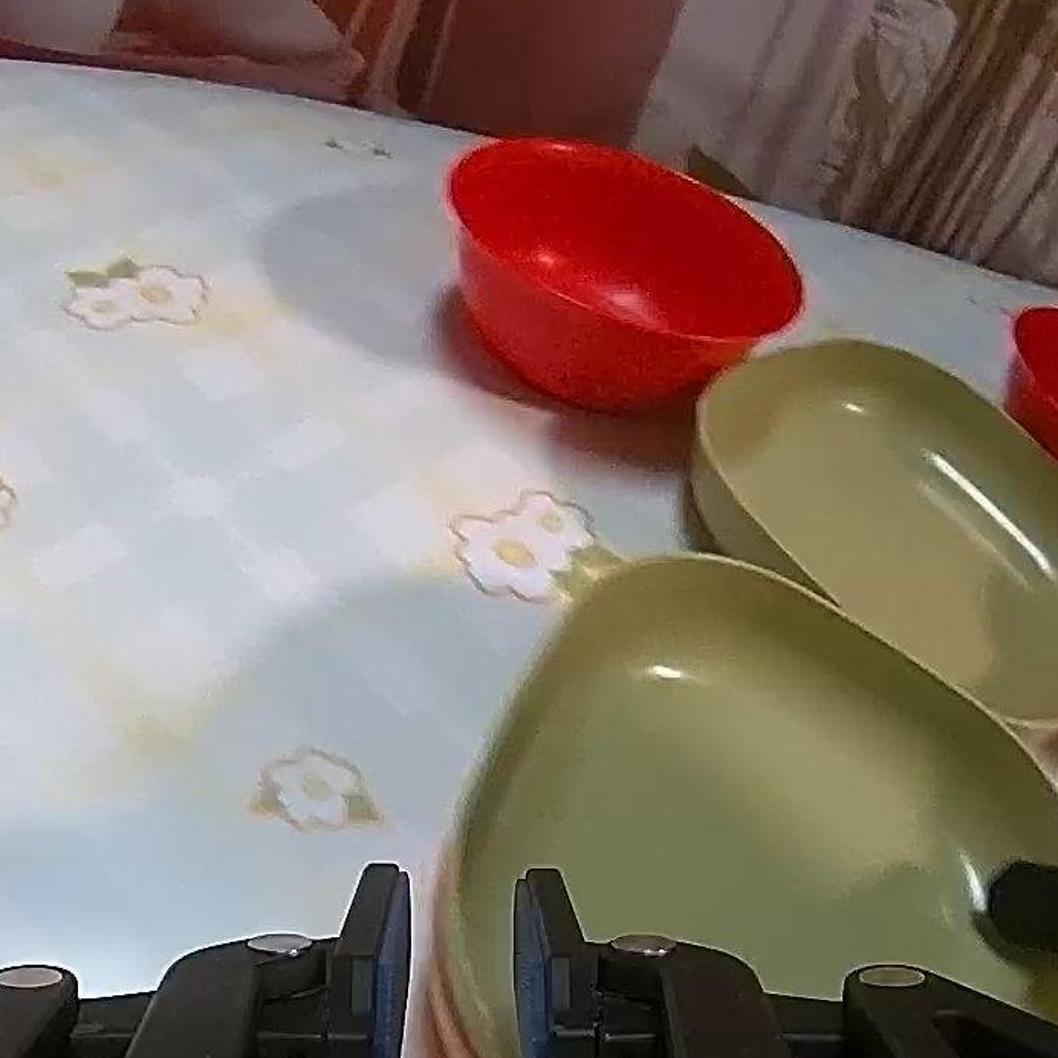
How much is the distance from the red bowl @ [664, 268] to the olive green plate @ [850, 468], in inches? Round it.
Approximately 4 in

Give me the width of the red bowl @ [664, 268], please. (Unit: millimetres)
Approximately 102 mm

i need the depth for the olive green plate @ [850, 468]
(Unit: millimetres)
Approximately 362 mm

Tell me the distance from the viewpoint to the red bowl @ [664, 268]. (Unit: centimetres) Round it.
Approximately 38 cm

